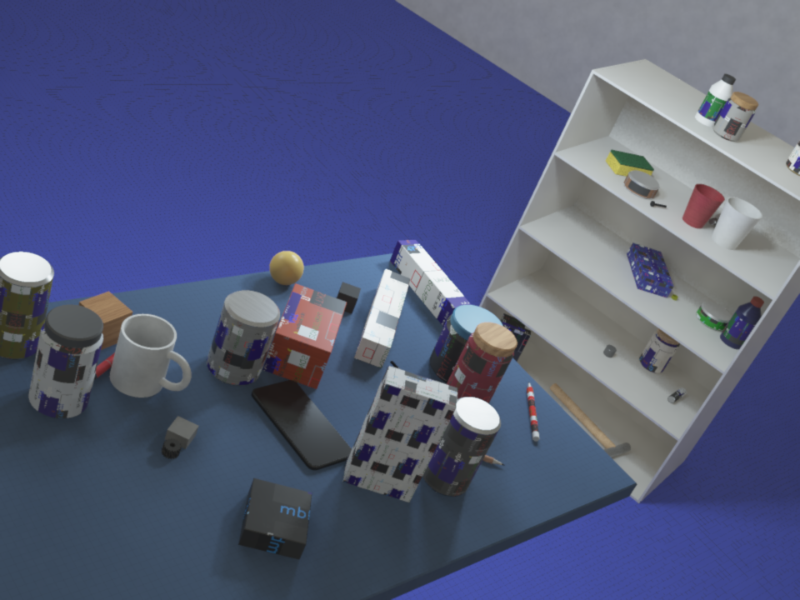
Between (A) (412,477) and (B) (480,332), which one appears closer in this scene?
(A) (412,477)

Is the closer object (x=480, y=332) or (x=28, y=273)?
(x=28, y=273)

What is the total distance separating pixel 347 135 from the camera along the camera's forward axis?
12.834 feet

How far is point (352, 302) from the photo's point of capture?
1.589 m

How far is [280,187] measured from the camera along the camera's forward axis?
3.430m

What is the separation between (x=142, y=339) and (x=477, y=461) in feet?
1.489

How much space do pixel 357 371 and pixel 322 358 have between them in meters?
0.105

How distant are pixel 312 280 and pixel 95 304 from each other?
15.58 inches

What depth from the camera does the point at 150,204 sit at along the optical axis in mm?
3091

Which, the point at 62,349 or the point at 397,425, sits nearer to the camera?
the point at 62,349

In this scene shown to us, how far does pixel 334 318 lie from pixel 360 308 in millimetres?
167

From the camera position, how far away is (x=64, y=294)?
2.634m

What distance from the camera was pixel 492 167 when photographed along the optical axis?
4.129 m

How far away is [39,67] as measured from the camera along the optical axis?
3526mm

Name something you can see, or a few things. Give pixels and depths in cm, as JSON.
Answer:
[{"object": "block", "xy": [182, 432], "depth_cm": 125.4}, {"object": "jar", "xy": [66, 361], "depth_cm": 117.0}]

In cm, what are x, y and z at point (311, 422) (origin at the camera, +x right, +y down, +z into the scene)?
(-11.6, 16.0, 135.9)

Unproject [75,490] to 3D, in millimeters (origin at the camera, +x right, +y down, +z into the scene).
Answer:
(-360, 211, 1151)

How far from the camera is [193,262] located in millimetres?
2930
